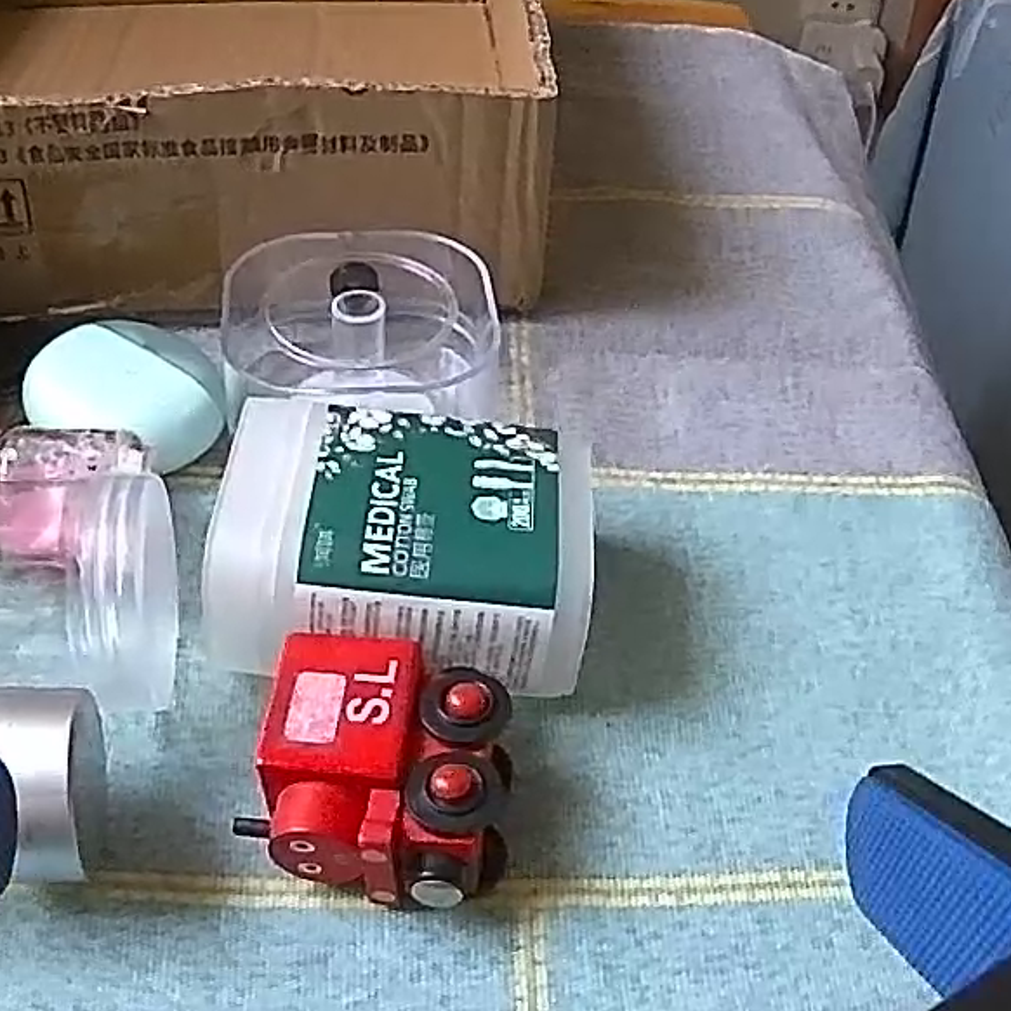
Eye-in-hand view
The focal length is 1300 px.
Using a camera-centered coordinate system with x forward, y left, z up, where is the red toy train, in cm? (24.5, 1.0, -6.0)
